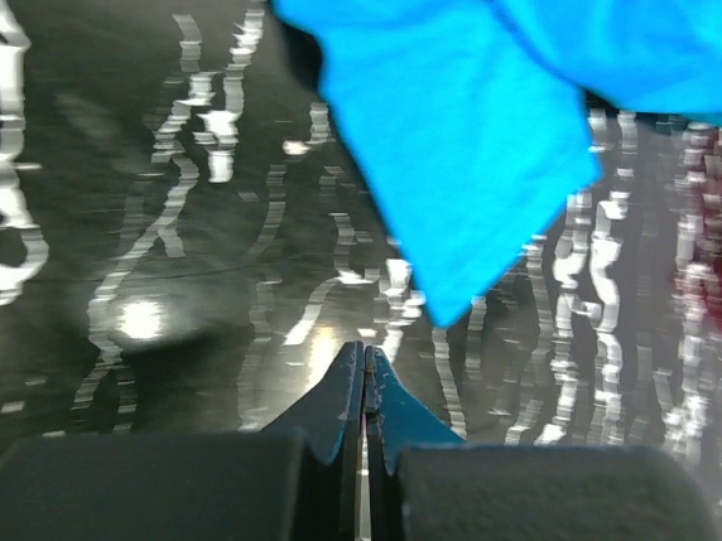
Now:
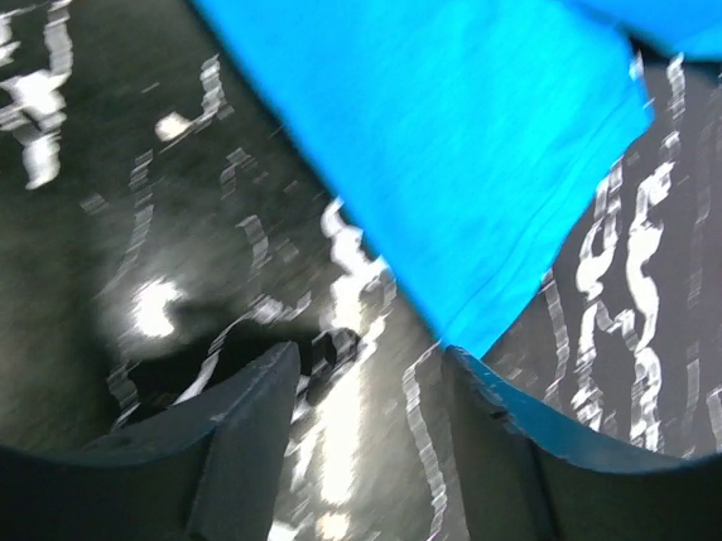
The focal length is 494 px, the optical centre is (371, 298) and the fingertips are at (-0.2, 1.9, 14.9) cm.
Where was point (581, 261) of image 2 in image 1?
[556, 258]
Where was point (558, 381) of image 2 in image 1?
[543, 348]
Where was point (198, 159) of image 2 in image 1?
[308, 169]
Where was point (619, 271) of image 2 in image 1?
[586, 270]
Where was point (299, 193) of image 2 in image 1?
[369, 198]
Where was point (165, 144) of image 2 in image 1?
[288, 157]
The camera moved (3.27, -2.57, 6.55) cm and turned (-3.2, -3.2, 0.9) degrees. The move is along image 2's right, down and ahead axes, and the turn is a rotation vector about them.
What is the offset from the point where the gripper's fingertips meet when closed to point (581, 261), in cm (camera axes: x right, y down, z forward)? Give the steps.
Same point in image 1: (556, 258)
Lens distortion: small
With the camera's turn undone = (556, 258) rotated by (3.2, 3.2, -0.9) degrees = (589, 226)
Parallax in y = 226 − 261 = -35 px
Pixels from centre = 226 − 298 = -72 px
Depth = (focal length × move down − pixels from centre × move ahead) / parallax = (494 × (-2.57) − (-72) × 6.55) / (-35) = (-1269.58 − (-471.6)) / (-35) = -797.98 / (-35) = 22.8 cm
Right of the camera = (x − centre x) × depth / focal length = (581 − 371) × 22.8 / 494 = 9.7 cm
Down from the camera = (y − centre y) × depth / focal length = (261 − 298) × 22.8 / 494 = -1.7 cm
Offset = (right, down, depth) − fingertips = (9.7, -1.7, 22.8) − (-0.2, 1.9, 14.9) = (9.9, -3.6, 7.9) cm
Between the fingers? no
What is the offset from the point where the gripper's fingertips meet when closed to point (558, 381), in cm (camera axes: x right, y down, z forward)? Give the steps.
Same point in image 1: (543, 348)
Lens distortion: small
With the camera's turn undone = (543, 348) rotated by (3.2, 3.2, -0.9) degrees = (574, 318)
Parallax in y = 318 − 381 = -63 px
Pixels from centre = 318 − 298 = 20 px
Depth = (focal length × move down − pixels from centre × move ahead) / parallax = (494 × (-2.57) − 20 × 6.55) / (-63) = (-1269.58 − 131) / (-63) = -1400.58 / (-63) = 22.2 cm
Right of the camera = (x − centre x) × depth / focal length = (558 − 371) × 22.2 / 494 = 8.4 cm
Down from the camera = (y − centre y) × depth / focal length = (381 − 298) × 22.2 / 494 = 3.7 cm
Offset = (right, down, depth) − fingertips = (8.4, 3.7, 22.2) − (-0.2, 1.9, 14.9) = (8.6, 1.8, 7.3) cm
Between the fingers? no
